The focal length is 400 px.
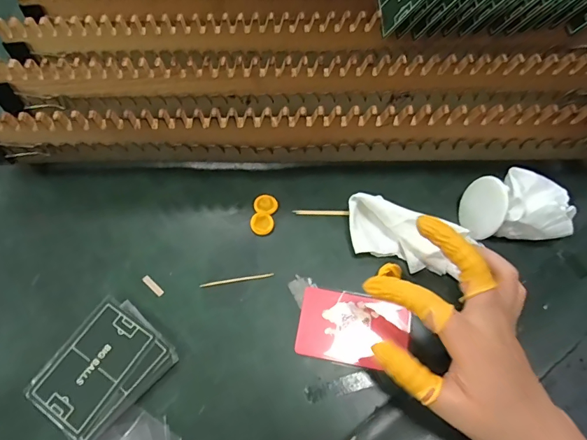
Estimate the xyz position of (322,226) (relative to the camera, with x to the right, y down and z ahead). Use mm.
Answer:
(25, 6, 362)

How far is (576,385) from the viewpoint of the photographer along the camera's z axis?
1039 mm

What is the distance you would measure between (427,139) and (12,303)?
1.218 feet

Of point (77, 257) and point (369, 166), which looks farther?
point (369, 166)

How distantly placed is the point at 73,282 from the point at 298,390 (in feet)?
0.680

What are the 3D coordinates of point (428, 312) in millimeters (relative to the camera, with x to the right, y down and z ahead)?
(89, 61, 270)

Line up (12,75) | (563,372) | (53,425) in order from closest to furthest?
(53,425) < (12,75) < (563,372)

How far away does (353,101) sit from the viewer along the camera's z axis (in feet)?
1.231

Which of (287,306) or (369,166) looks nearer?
(287,306)

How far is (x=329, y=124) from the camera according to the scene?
32.9 centimetres

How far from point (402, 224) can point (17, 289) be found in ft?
1.064

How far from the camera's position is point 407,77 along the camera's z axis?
35.5 centimetres

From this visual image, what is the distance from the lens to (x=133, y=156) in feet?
1.185

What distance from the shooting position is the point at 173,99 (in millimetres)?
373

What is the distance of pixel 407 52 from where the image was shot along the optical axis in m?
0.396

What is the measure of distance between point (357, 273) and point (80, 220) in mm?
253

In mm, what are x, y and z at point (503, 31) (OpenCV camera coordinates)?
(189, -170, 368)

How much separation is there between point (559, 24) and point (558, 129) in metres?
0.110

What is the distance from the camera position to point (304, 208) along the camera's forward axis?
36.8 cm

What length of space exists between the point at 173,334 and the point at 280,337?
0.085 meters

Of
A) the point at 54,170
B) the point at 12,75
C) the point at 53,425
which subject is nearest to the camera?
the point at 53,425

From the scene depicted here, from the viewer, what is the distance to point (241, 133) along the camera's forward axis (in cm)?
33.3

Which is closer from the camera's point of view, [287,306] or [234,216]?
[287,306]
